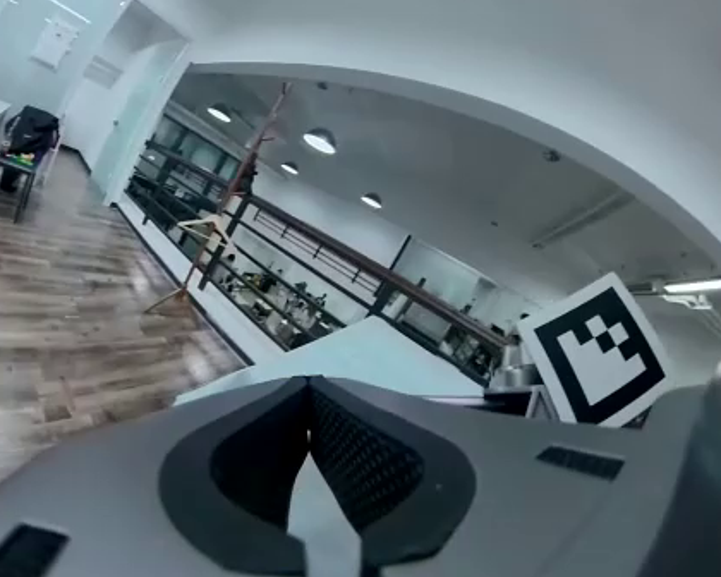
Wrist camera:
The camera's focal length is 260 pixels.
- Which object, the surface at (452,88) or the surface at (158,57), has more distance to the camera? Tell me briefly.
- That's the surface at (158,57).
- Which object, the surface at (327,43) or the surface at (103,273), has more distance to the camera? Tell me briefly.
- That's the surface at (327,43).
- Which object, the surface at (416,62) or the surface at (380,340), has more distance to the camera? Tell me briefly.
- That's the surface at (416,62).
